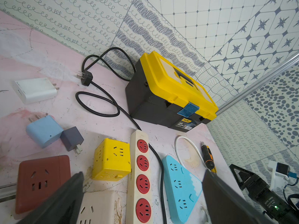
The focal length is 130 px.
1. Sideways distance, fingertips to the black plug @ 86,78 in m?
Left 0.169 meters.
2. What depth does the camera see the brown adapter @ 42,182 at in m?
0.162 meters.
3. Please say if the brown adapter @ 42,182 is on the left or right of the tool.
Left.
